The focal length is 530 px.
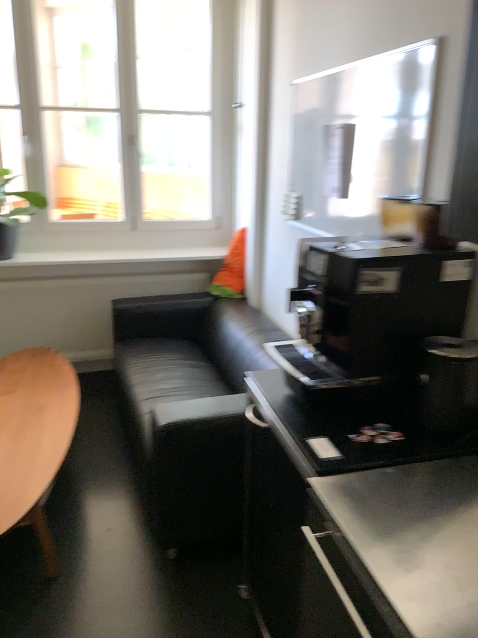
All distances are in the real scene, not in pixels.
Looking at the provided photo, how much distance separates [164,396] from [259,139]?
1.78 metres

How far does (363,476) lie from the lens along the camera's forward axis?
119 centimetres

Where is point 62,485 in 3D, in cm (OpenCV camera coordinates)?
(-85, 84, 258)

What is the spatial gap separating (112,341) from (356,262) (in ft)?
8.08

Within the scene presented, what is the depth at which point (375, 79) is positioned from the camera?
198 cm

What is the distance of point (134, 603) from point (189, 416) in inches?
27.6

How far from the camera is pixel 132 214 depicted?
12.3 ft

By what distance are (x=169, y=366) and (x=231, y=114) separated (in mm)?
1891

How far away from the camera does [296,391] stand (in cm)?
152

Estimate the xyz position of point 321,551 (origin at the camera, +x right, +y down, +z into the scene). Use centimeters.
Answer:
(17, 48, 108)

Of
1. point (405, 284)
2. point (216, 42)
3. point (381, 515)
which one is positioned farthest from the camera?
point (216, 42)

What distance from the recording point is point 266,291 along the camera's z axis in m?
3.40

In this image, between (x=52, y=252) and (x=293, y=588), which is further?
(x=52, y=252)

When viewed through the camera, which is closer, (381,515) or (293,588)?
(381,515)

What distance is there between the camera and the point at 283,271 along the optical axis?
3.13 metres

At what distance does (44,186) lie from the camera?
3531 millimetres

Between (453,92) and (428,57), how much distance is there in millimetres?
360

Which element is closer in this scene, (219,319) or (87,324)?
(219,319)

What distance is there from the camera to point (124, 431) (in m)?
3.13

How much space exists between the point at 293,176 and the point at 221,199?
3.69 feet

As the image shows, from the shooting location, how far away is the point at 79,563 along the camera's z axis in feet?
6.91

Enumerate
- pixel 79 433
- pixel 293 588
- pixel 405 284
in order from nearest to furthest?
pixel 405 284 < pixel 293 588 < pixel 79 433

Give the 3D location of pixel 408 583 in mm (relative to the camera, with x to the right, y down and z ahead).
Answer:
(288, 458, 900)
